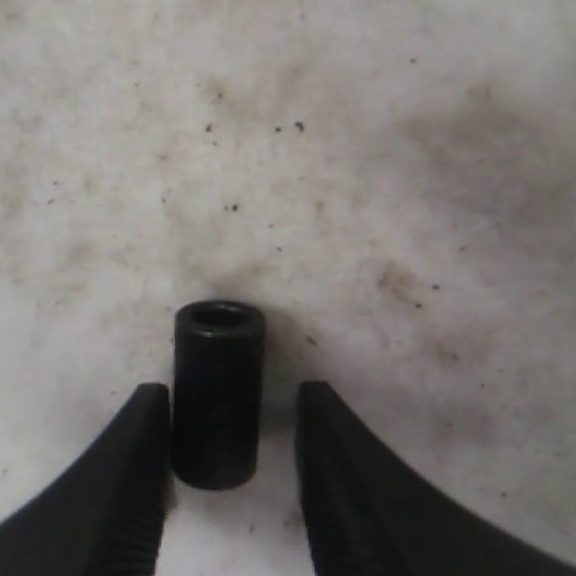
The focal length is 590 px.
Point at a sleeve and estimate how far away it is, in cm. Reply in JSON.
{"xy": [219, 360], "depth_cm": 10.6}
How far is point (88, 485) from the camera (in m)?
0.08
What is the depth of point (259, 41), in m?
0.11
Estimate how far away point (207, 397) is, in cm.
10.9
